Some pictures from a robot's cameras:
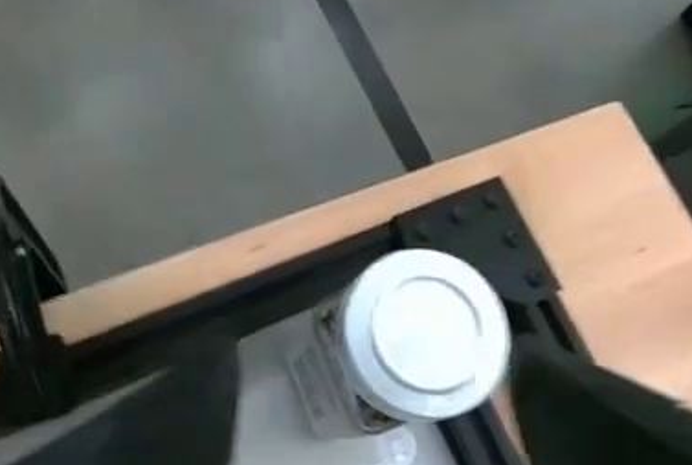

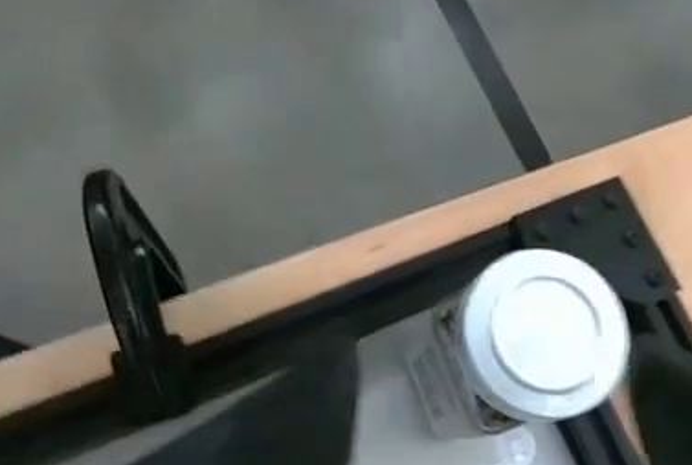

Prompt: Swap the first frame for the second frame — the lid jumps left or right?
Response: Right

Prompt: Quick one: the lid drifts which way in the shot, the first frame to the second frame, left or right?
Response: Right

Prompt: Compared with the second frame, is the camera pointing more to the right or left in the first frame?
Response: Right

